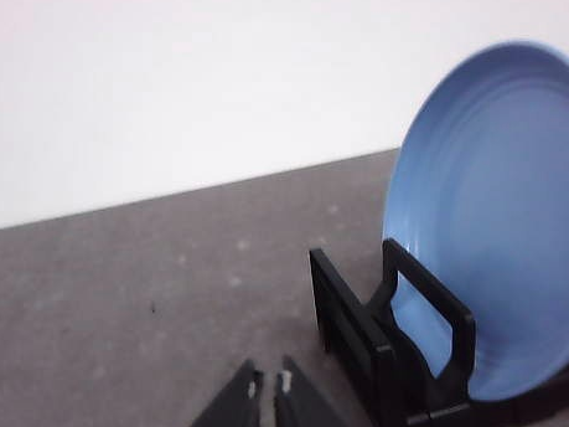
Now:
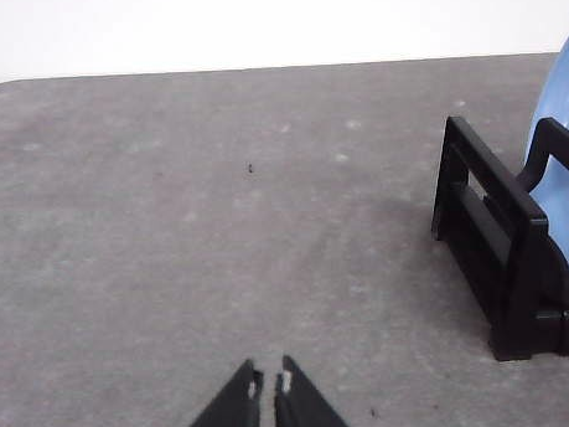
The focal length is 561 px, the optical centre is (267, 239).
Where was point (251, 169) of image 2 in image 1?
[153, 308]
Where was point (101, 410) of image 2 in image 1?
out of view
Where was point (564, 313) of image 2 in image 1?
[430, 414]
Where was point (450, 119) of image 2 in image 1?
[311, 253]
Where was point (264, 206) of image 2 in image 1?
[169, 347]
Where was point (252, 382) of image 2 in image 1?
on the gripper
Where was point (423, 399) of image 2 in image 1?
out of view
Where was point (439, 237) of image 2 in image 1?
[327, 350]
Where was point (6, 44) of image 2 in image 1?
out of view
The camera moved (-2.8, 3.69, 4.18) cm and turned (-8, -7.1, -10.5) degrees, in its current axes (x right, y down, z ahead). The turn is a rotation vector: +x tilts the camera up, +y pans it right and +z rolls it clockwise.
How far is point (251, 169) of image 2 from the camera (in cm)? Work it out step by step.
Same point in image 1: (153, 308)
Lens distortion: small
Corrected for the turn = (153, 308) rotated by (8, 7.1, 10.5) degrees = (221, 214)
Disparity in y = 214 - 169 = 45 px
Pixels from centre = 214 - 239 = -25 px
Depth = (focal length * move down - pixels from centre * move ahead) / disparity = (561 * 3.69 - (-25) * 4.18) / 45 = (2070.09 - (-104.5)) / 45 = 2174.59 / 45 = 48.3 cm
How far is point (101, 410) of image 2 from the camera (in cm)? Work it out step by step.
Same point in image 1: out of view, so can't triangulate
Depth: about 26.8 cm
